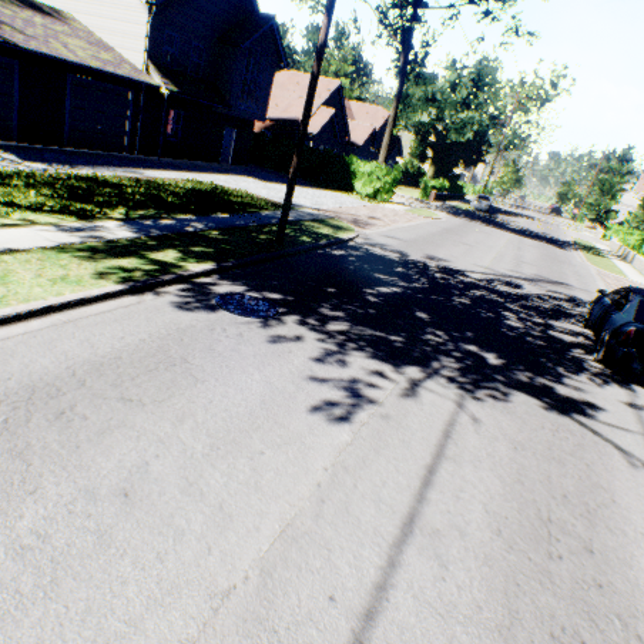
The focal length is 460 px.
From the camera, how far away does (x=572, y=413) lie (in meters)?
7.31

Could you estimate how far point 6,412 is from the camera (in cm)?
428

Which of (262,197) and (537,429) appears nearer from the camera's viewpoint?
(537,429)

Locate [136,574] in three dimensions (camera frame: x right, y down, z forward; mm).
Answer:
(-1277, 1728, 3186)

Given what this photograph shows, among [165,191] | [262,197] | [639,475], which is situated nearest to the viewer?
[639,475]

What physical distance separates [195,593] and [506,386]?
19.6 feet

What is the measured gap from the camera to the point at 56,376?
4.95m

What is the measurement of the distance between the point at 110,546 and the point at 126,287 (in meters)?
4.82

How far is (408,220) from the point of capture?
2497 cm

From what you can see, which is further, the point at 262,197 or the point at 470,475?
the point at 262,197

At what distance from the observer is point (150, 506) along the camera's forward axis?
3.72 m

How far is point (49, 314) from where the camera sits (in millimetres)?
6152

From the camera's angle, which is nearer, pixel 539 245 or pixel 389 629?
pixel 389 629

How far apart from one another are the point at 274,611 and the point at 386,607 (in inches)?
33.3

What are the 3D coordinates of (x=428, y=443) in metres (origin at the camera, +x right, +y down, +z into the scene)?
(1.27, 1.45, 5.53)

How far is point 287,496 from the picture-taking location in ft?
13.8

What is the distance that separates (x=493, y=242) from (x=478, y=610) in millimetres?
23792

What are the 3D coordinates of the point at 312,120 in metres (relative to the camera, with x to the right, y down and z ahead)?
(-0.76, -16.24, 35.97)

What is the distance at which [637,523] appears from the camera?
5.15 metres

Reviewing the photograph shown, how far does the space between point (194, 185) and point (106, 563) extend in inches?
675

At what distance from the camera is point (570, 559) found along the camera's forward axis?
4.38 m

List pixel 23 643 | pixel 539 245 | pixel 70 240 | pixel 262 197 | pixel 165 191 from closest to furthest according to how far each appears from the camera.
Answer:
1. pixel 23 643
2. pixel 70 240
3. pixel 165 191
4. pixel 262 197
5. pixel 539 245

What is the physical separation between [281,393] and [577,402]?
5.24 metres
